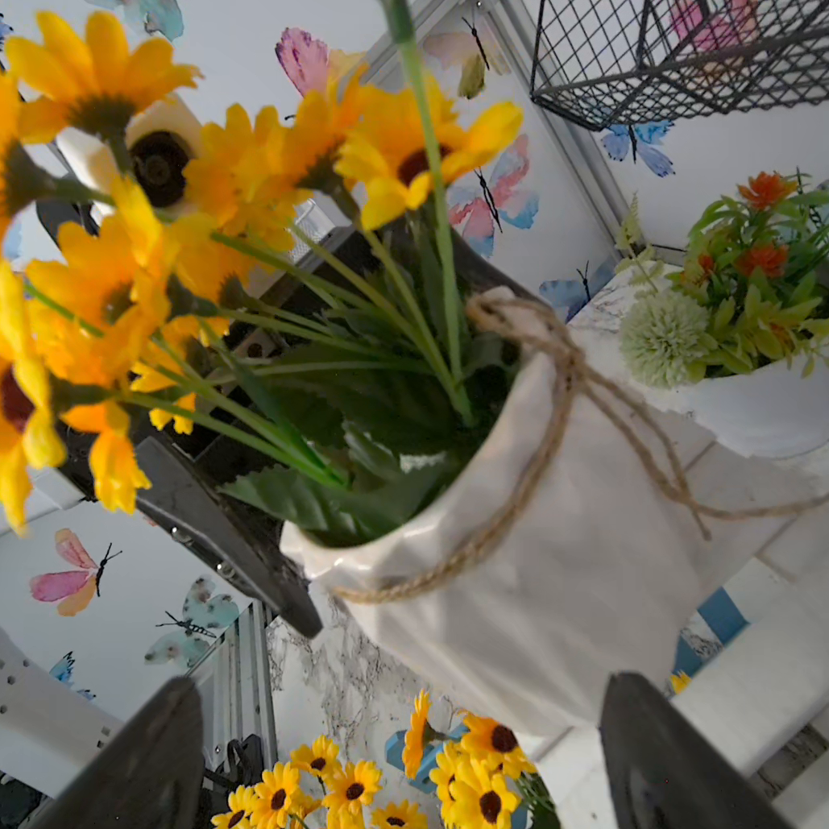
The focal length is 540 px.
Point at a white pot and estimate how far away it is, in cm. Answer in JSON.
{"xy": [773, 412], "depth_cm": 38.9}
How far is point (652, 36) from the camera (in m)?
0.51
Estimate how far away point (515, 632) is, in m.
0.12
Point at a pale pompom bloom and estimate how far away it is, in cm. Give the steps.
Location: (666, 341)
Opposite edges: (659, 292), (673, 386)
Size in pixels = sqrt((673 - 659)^2 + (386 - 292)^2) = 95 px
True size ≈ 6.4 cm
Distance = focal length * true size / size in pixels = 540 * 6.4 / 95 = 36.4 cm
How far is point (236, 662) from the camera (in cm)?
75.0
